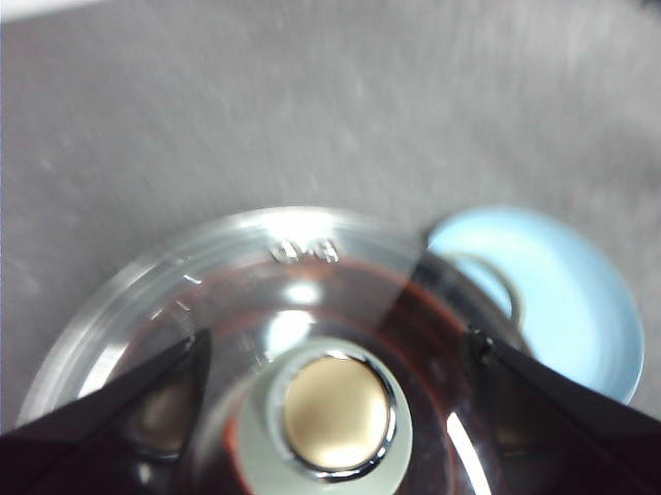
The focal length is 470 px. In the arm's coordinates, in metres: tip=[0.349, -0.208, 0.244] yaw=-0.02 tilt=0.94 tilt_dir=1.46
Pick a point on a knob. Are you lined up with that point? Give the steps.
Knob: at (336, 414)
Going straight down, the gripper lands at: (325, 383)
Offset right in the image ≈ 0.004 m
Offset up in the image ≈ -0.010 m
Image right, in the arm's axes = (cos(yaw), sin(yaw)) = (cos(-0.02), sin(-0.02)) = (1.000, -0.020)
Image up, in the arm's axes = (-sin(yaw), cos(yaw)) = (0.020, 1.000)
Move = offset right * image right + offset up * image up = 0.004 * (1.000, -0.020) + (-0.010) * (0.020, 1.000) = (0.004, -0.010) m
Target = tip + move = (0.349, -0.208) + (0.004, -0.010) = (0.353, -0.218) m
Length of the move = sqrt(0.004^2 + (-0.010)^2) = 0.011 m
Lined up (within 0.02 m)? 0.011 < 0.02, so yes
